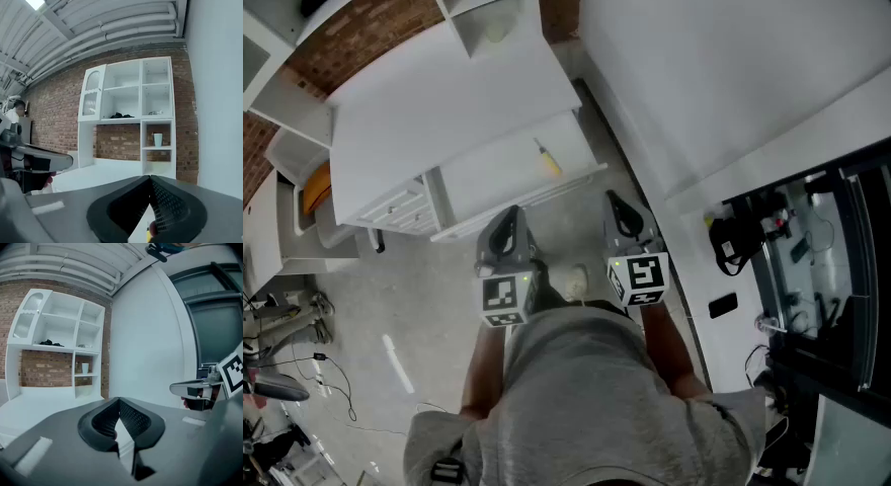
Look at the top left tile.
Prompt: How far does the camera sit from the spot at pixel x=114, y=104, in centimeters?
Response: Depth: 127.7cm.

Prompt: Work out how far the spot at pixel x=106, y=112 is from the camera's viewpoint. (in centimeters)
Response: It's 113.3cm away.

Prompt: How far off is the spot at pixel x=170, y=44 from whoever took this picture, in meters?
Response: It's about 1.234m away.

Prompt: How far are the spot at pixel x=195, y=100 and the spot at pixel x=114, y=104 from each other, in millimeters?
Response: roughly 1018mm

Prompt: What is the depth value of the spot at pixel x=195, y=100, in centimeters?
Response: Somewhere near 95.9cm.

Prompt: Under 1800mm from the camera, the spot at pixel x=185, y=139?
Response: yes

